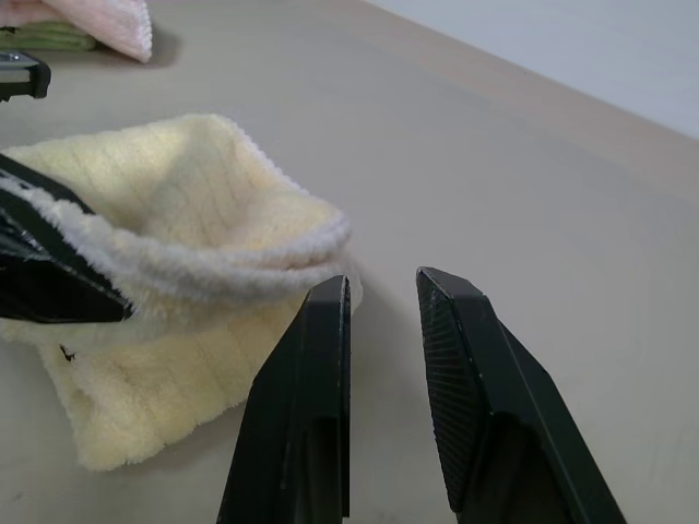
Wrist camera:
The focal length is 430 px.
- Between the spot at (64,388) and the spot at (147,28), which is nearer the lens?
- Looking at the spot at (147,28) and the spot at (64,388), the camera sits closer to the spot at (64,388).
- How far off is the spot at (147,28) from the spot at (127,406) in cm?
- The actual distance between the spot at (127,406) and the spot at (147,28) is close to 40.2 centimeters.
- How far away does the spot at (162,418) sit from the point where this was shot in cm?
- Relative to the camera, the spot at (162,418) sits at a depth of 13.5 centimeters.
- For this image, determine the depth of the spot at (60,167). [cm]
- The distance from the camera to the spot at (60,167) is 16.1 centimeters.
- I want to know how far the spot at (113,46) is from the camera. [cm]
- The depth of the spot at (113,46) is 39.2 centimeters.
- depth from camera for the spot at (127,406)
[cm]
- The distance between the camera and the spot at (127,406) comes out to 13.0 centimeters.
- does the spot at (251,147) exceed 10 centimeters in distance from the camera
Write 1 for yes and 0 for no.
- 1
